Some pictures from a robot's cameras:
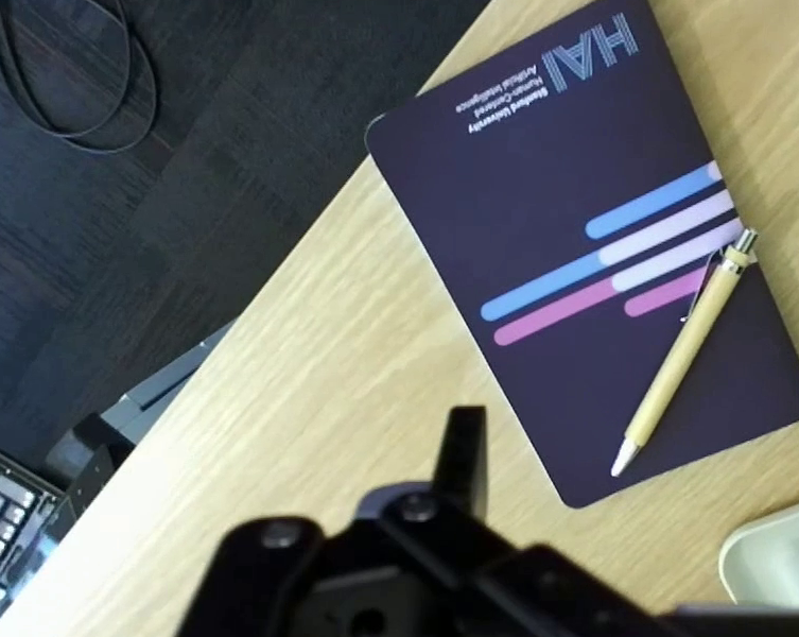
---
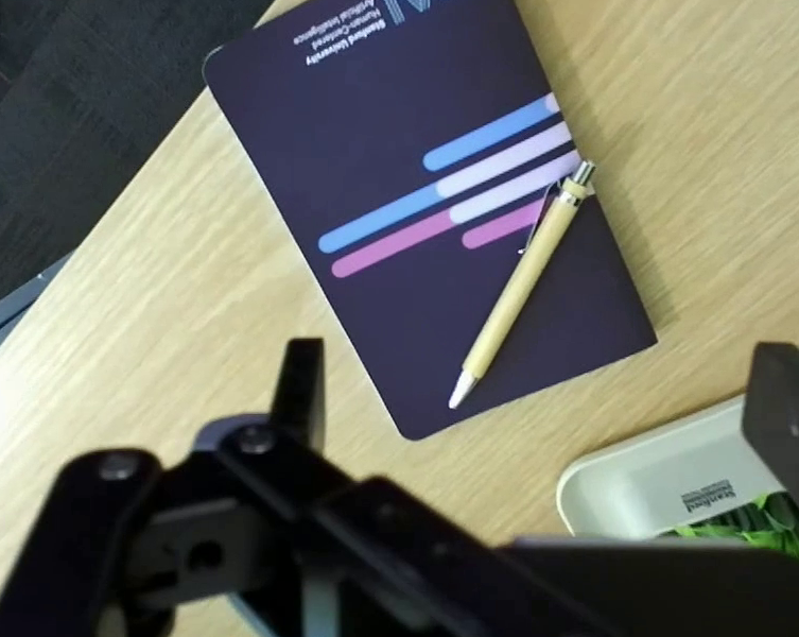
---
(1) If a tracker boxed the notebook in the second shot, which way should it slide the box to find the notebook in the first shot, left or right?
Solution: Right.
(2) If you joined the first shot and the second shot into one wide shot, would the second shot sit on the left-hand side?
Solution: No.
